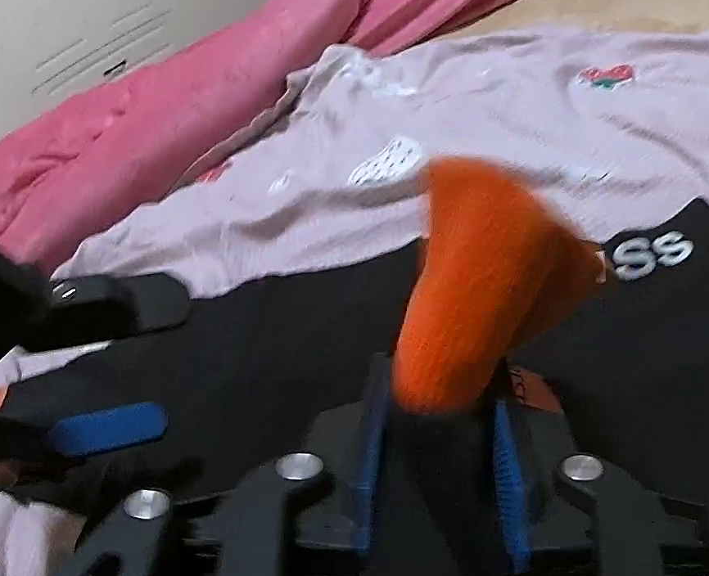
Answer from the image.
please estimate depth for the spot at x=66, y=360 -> The depth is 14.6 inches.
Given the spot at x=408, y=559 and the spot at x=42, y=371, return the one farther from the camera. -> The spot at x=42, y=371.
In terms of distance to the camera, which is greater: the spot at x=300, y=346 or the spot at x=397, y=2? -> The spot at x=397, y=2.
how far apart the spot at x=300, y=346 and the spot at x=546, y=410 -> Best guess: 6.8 inches.
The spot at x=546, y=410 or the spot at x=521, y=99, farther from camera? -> It would be the spot at x=521, y=99.
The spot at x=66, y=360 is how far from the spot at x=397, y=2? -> Straight line: 29.7 inches.
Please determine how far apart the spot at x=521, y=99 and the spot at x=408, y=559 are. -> I'd say 14.7 inches.
